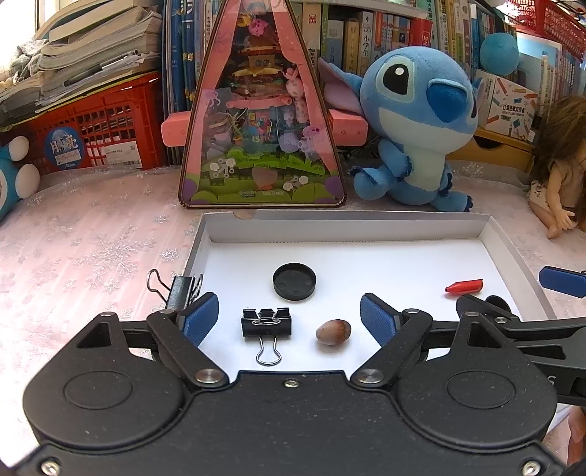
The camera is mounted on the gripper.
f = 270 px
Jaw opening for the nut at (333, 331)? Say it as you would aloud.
one inch
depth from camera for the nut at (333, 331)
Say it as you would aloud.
seven inches
